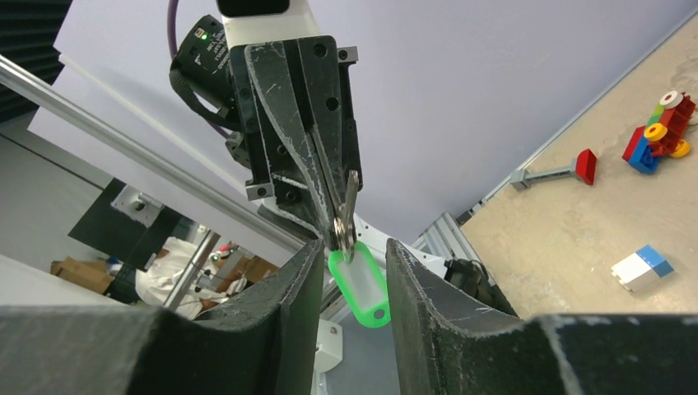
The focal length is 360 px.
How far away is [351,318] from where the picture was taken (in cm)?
98.8

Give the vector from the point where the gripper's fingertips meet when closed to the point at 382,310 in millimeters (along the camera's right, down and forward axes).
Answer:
(15, 28, 32)

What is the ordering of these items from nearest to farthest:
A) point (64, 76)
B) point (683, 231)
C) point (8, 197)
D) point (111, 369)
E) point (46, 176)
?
1. point (111, 369)
2. point (683, 231)
3. point (64, 76)
4. point (8, 197)
5. point (46, 176)

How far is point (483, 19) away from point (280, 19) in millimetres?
620

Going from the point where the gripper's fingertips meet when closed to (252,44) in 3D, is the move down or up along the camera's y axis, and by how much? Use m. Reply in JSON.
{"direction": "up", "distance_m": 0.121}

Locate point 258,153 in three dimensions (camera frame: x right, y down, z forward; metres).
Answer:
(-0.063, -0.032, 0.234)

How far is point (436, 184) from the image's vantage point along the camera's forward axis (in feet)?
2.92

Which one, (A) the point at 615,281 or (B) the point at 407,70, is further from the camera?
(B) the point at 407,70

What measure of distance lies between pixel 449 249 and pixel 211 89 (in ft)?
2.24

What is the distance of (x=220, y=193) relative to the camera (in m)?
0.78

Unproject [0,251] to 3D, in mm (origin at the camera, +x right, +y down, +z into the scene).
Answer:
(-2696, 371, 2684)

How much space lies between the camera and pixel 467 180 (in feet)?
2.90

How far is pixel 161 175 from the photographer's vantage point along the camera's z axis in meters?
0.72

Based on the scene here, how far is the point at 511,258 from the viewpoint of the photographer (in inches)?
27.69

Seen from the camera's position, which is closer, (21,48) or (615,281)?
(615,281)

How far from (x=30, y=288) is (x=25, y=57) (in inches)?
73.21

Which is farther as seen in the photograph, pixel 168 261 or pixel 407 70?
pixel 168 261

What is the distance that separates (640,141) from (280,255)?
849 millimetres

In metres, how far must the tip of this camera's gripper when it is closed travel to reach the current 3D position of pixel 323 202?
0.04

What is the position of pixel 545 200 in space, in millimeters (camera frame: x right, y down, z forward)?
(382, -4, 716)

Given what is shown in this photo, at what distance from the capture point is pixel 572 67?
750 millimetres

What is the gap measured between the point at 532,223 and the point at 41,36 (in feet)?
12.47

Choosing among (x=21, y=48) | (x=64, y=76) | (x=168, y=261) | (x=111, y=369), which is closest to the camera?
(x=111, y=369)

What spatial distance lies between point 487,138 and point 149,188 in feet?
2.81

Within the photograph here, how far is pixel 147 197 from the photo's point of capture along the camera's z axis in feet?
3.49

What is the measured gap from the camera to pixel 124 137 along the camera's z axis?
26.94 inches

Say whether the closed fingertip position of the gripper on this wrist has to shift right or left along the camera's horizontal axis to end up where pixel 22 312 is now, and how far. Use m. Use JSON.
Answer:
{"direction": "left", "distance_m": 0.030}
